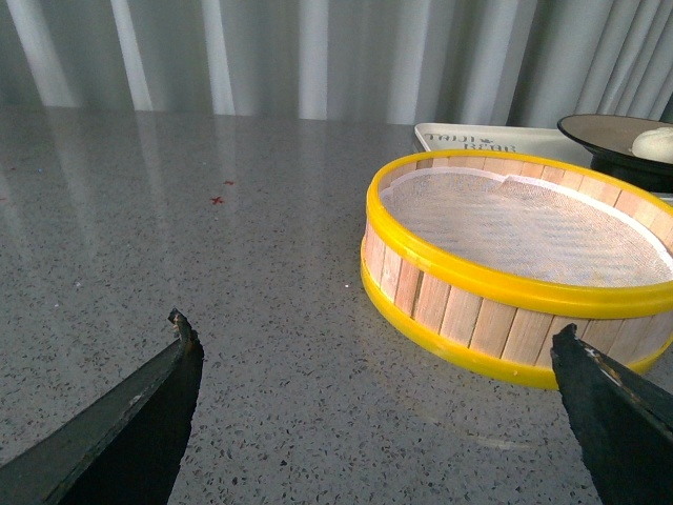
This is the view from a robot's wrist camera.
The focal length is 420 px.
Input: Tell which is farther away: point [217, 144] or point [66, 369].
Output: point [217, 144]
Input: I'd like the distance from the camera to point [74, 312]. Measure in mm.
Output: 271 millimetres
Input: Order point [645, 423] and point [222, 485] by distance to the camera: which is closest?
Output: point [645, 423]
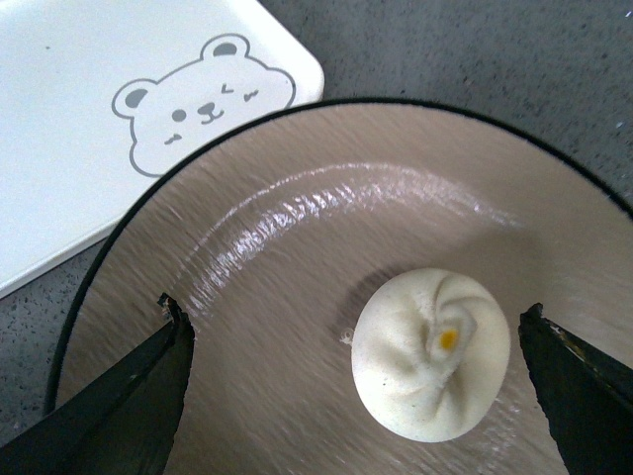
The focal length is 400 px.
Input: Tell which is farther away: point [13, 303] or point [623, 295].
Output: point [13, 303]
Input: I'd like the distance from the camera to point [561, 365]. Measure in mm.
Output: 84 millimetres
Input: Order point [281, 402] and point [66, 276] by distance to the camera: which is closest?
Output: point [281, 402]
